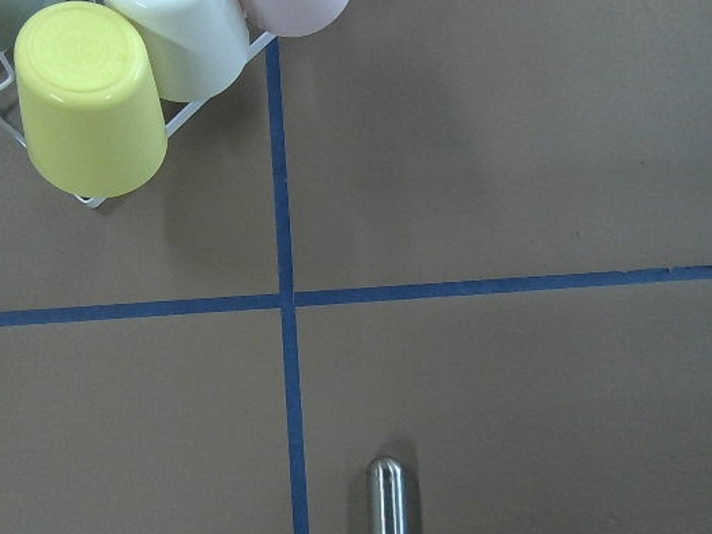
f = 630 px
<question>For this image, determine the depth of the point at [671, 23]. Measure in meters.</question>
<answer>0.477 m</answer>
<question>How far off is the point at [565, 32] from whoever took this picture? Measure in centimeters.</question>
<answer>47.1 cm</answer>
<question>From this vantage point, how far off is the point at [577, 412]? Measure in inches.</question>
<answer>16.8 in</answer>
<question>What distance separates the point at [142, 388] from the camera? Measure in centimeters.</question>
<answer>41.1 cm</answer>
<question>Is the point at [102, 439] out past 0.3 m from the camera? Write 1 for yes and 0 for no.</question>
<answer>1</answer>
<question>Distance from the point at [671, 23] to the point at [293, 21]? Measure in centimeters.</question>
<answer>29.5 cm</answer>
